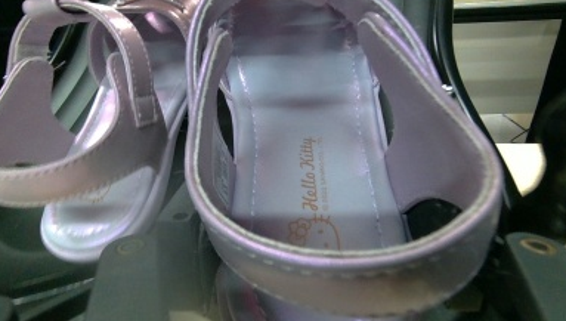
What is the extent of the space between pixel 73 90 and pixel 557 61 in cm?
123.9

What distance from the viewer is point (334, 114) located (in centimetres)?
11.8

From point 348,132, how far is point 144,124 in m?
0.08

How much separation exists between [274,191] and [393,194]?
0.116ft

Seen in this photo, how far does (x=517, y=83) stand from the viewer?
4.246ft

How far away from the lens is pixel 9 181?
0.10 m

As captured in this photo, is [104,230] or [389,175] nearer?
[389,175]

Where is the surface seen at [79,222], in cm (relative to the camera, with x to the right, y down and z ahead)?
(-8.6, 2.6, 13.3)

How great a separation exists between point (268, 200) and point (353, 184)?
26 millimetres

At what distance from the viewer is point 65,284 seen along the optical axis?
122mm

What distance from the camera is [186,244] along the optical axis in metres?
0.07

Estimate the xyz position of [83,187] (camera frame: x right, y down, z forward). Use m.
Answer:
(-0.067, 0.009, 0.107)

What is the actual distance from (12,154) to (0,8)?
1.13 meters

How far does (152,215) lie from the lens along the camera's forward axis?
0.449ft

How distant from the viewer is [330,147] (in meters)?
0.11

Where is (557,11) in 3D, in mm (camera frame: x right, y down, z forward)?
(787, -427, 929)

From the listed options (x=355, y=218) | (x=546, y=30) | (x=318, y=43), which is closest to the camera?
(x=355, y=218)

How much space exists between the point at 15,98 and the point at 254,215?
4.57 inches

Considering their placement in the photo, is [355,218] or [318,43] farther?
[318,43]

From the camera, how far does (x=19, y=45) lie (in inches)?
5.07

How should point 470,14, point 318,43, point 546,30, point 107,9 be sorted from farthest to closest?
1. point 546,30
2. point 470,14
3. point 318,43
4. point 107,9

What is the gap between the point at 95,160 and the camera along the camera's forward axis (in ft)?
0.35
